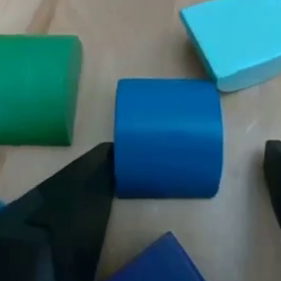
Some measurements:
Prompt: How far from the camera would you say the green round-topped block located at (20,102) is?
Response: 0.101 m

Prompt: Can I get the width of the blue round-topped block located at (168,136)?
Response: 0.029 m

Prompt: Depth estimate for the blue round-topped block located at (168,136), please.
Response: 0.092 m

Prompt: How far from the blue round-topped block located at (168,136) is the light-blue cube located at (247,32)?
Response: 0.044 m

